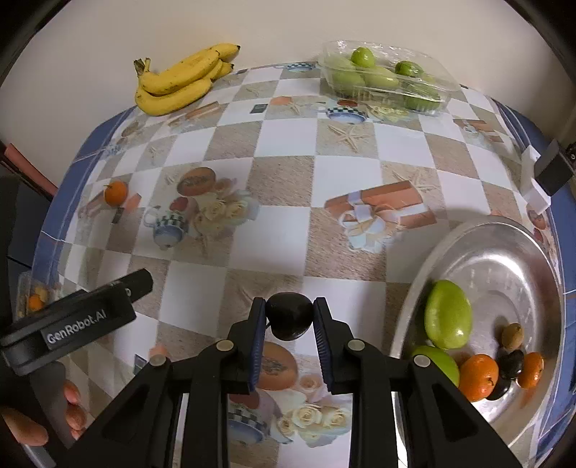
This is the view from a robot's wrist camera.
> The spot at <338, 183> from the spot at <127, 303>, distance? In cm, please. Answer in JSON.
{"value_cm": 19.0}
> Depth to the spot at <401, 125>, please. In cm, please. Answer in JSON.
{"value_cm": 21.3}
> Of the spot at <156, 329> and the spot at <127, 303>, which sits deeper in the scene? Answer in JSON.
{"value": "spot at <156, 329>"}
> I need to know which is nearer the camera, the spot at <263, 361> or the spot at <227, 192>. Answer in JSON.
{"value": "spot at <263, 361>"}
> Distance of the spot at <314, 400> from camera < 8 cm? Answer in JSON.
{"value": false}
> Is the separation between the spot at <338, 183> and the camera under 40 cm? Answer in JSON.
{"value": true}
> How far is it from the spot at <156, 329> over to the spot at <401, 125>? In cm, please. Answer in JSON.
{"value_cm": 35.5}
